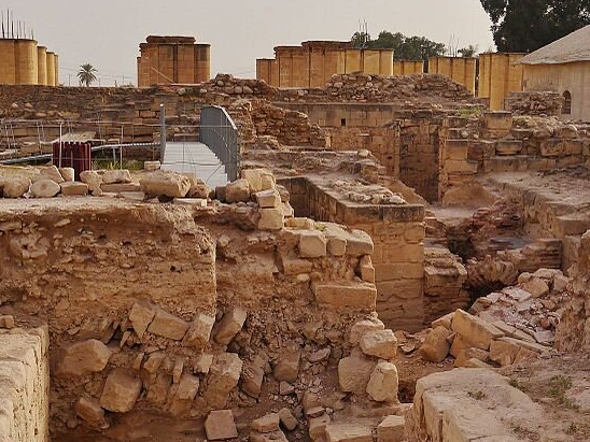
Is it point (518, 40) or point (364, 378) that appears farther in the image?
point (518, 40)

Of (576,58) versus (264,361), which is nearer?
(264,361)

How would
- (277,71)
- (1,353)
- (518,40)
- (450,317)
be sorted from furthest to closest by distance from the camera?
1. (518,40)
2. (277,71)
3. (450,317)
4. (1,353)

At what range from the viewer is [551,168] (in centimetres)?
1519

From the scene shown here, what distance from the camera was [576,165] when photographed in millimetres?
15108

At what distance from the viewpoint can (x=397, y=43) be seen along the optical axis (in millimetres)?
57967

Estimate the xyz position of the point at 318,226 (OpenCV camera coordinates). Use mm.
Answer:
(243, 55, 8300)

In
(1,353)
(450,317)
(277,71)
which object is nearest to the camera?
(1,353)

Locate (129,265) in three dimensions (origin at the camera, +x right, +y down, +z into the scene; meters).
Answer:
(-1.44, 0.38, 7.17)

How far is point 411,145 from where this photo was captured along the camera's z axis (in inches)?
735

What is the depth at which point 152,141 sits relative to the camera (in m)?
15.8

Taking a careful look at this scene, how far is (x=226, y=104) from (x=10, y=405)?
37.8ft

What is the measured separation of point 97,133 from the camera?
16.3 meters

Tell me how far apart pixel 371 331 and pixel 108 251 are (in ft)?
8.10

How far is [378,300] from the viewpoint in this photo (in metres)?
9.56

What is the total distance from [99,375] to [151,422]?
0.60 m

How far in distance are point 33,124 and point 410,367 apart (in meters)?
12.5

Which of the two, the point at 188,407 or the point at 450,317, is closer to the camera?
the point at 188,407

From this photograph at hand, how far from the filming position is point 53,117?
60.9 ft

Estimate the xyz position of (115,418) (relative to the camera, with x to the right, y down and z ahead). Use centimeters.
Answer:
(-152, 169, 705)

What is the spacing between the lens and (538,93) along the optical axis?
2245 centimetres

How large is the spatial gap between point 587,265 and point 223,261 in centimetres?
331

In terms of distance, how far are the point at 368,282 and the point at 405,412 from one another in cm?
157
